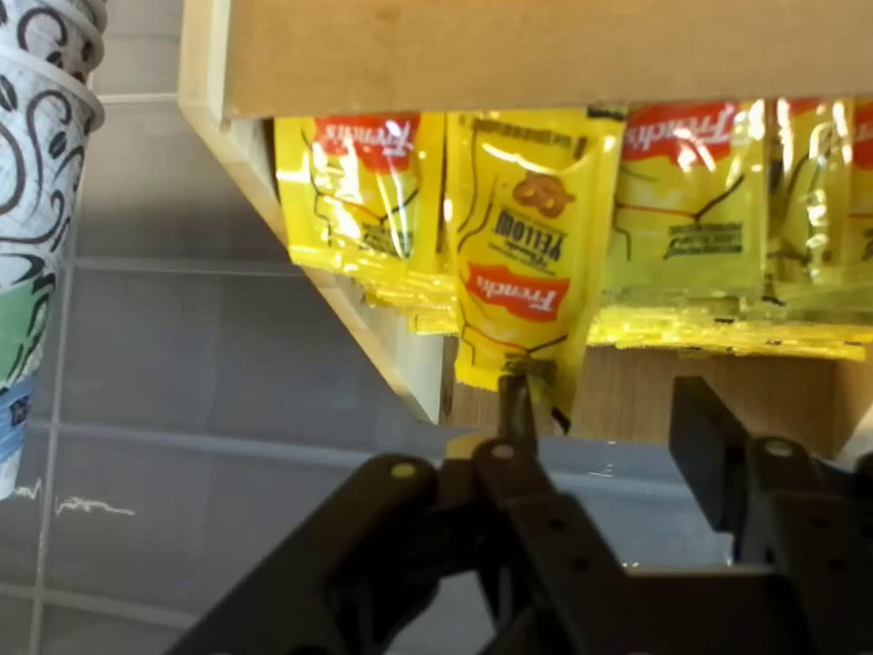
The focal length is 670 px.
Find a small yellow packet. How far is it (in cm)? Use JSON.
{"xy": [529, 157], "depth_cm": 13.2}
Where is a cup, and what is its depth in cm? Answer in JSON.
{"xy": [0, 116], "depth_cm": 16.2}
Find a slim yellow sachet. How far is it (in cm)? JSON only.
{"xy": [687, 246], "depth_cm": 14.6}
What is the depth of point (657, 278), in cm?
15.1
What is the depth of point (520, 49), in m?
0.123
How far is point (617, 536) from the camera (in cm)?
32.8
